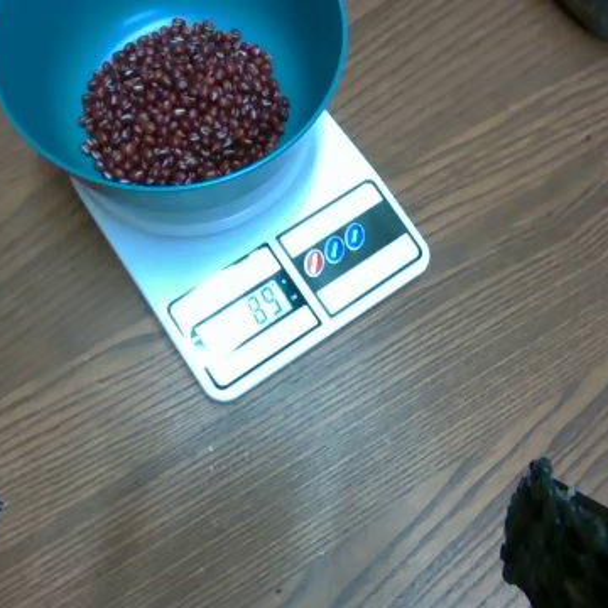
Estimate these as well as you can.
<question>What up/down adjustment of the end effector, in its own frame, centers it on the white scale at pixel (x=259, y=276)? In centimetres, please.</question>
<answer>down by 5.0</answer>
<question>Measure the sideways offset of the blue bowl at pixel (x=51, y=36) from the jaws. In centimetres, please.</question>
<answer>left by 11.0</answer>
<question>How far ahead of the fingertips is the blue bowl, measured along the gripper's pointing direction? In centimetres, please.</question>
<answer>25.1</answer>
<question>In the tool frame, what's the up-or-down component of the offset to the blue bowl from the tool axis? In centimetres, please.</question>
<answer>up by 7.3</answer>
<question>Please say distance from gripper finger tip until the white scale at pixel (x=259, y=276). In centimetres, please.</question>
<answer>22.1</answer>
